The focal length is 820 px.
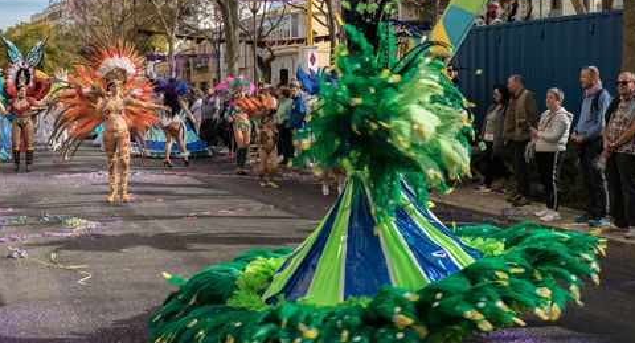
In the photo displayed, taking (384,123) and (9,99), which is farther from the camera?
(9,99)

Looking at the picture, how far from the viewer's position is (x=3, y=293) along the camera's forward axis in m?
6.89

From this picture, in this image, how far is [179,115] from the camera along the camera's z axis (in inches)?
765

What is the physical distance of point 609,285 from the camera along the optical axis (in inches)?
269

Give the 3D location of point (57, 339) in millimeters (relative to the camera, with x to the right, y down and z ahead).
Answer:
(-1705, 1104, 5506)

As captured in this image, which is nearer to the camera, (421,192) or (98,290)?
(421,192)

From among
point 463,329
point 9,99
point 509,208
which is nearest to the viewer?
point 463,329

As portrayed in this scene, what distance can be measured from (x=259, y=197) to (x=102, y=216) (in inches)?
110

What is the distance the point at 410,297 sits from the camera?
400 centimetres

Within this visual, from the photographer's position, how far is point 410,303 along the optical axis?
13.0ft

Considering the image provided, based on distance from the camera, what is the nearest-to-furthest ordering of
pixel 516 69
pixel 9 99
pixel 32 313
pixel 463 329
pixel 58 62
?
pixel 463 329, pixel 32 313, pixel 516 69, pixel 9 99, pixel 58 62

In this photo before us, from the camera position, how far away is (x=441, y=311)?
3884 millimetres

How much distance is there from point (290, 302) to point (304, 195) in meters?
9.28

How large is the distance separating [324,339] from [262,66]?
38.1m

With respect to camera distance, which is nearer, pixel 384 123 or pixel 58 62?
pixel 384 123

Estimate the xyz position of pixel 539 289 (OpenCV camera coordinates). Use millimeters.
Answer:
(1112, 591, 4080)

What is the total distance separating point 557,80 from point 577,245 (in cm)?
923

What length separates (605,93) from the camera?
9.66m

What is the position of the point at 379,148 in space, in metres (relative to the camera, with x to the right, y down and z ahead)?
(0.34, -0.12, 4.52)

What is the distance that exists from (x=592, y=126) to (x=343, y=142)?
5.99m

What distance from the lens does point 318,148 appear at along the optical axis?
459 centimetres

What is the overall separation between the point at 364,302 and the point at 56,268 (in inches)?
181

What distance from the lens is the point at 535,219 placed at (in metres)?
10.5
